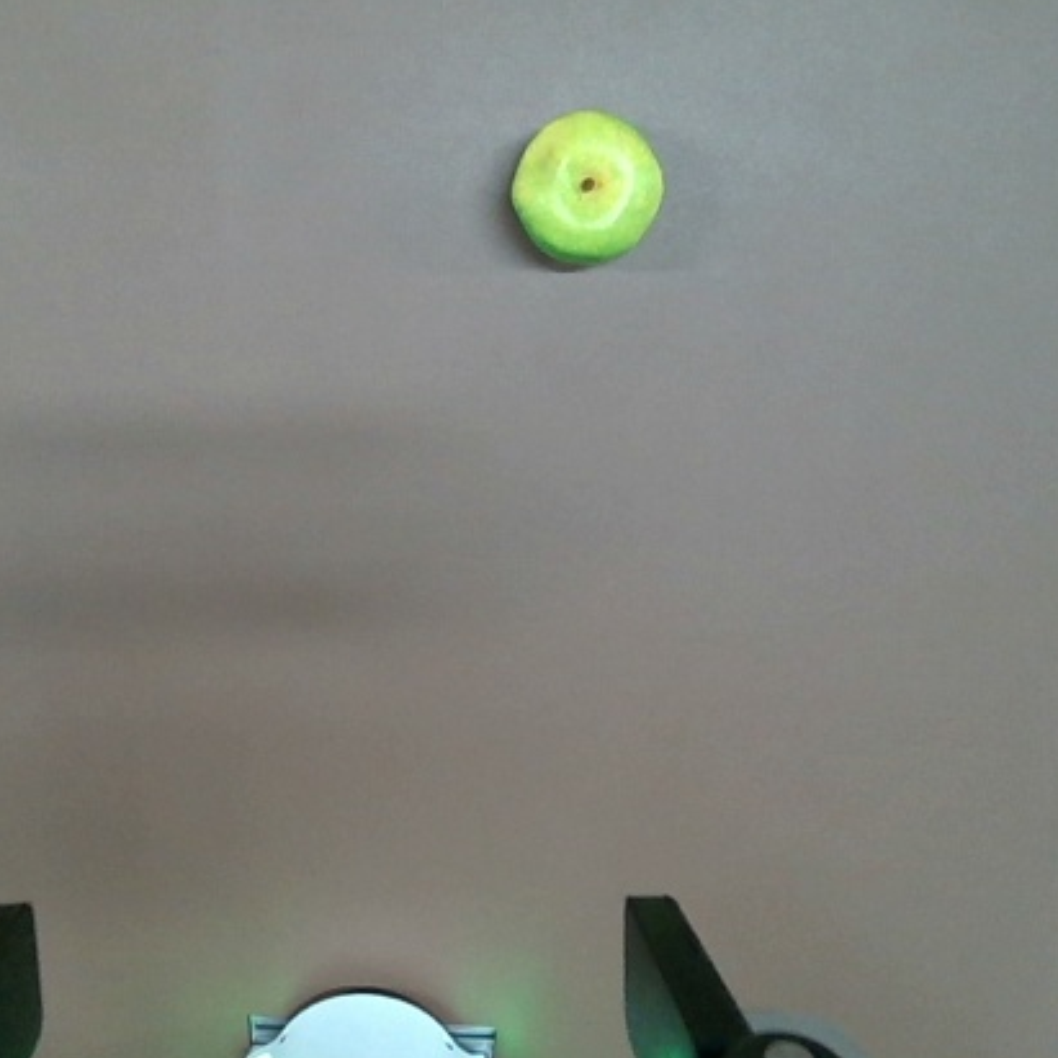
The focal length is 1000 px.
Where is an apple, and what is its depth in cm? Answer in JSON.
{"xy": [588, 189], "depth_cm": 53.0}
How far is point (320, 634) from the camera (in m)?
0.67
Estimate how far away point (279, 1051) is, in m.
0.73
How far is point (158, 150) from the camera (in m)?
0.58
